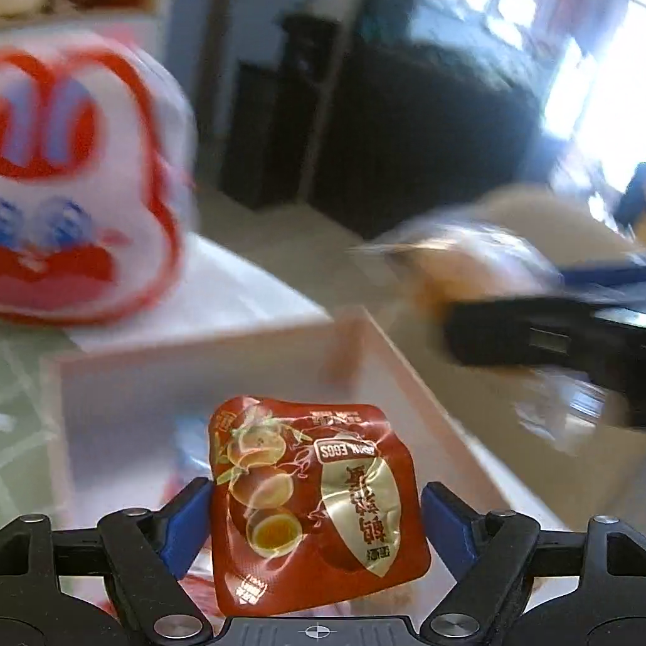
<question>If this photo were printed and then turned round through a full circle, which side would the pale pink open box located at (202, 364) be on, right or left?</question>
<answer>left</answer>
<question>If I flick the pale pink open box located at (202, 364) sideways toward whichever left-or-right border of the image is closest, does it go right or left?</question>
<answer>left</answer>
